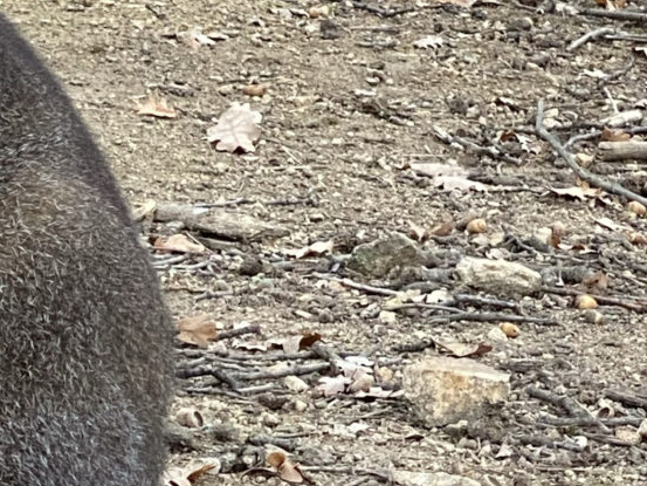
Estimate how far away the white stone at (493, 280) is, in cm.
518.4
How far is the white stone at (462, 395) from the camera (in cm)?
466.4
